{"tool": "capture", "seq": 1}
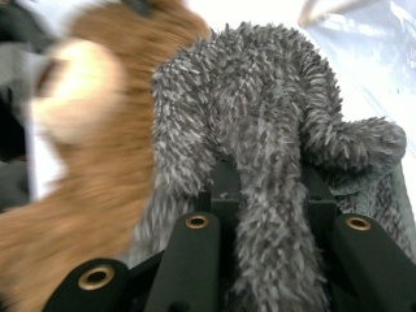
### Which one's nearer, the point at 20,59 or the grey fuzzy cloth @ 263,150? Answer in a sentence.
Looking at the point at 20,59 and the grey fuzzy cloth @ 263,150, the camera sits closer to the grey fuzzy cloth @ 263,150.

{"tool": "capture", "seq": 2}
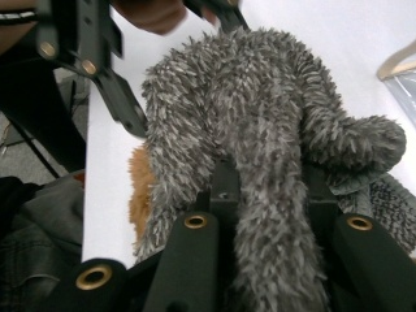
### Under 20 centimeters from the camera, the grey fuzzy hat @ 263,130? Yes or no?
Yes

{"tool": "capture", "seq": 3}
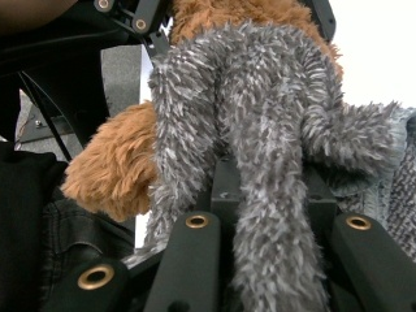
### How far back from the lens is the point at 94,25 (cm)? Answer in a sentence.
The point at 94,25 sits 36 centimeters from the camera.

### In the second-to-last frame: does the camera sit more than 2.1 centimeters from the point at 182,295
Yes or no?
Yes

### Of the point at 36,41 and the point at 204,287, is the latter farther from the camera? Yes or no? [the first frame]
No

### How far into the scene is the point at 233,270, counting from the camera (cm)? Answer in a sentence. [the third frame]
The range from the camera to the point at 233,270 is 7 centimeters.

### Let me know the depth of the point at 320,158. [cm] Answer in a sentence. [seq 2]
The point at 320,158 lies at roughly 9 centimeters from the camera.

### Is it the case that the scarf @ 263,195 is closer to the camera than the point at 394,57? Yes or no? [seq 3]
Yes

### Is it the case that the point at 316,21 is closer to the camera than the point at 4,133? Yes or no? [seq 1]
Yes

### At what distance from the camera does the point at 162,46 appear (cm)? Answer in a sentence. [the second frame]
The estimated depth of the point at 162,46 from the camera is 35 centimeters.

